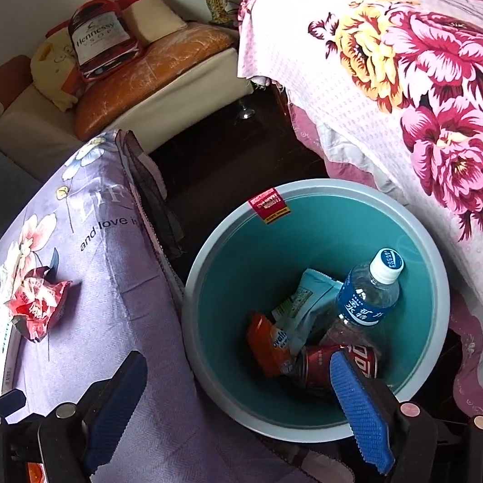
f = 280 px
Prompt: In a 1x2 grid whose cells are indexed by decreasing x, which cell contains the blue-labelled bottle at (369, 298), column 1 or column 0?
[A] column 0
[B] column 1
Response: [A] column 0

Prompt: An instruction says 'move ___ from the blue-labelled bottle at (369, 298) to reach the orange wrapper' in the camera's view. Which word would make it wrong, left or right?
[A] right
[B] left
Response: [A] right

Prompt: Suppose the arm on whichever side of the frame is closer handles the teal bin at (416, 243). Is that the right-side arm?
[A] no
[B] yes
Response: [B] yes

